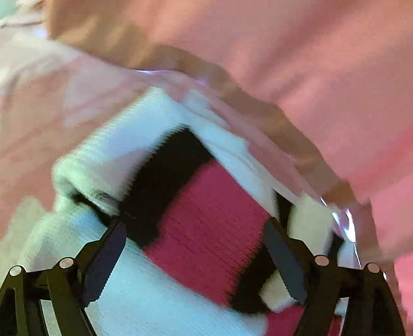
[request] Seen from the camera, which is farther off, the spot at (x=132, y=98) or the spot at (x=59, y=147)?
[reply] the spot at (x=132, y=98)
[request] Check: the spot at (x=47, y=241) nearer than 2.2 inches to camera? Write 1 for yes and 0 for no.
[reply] 0
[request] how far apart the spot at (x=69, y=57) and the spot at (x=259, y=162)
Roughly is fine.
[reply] ~13 inches
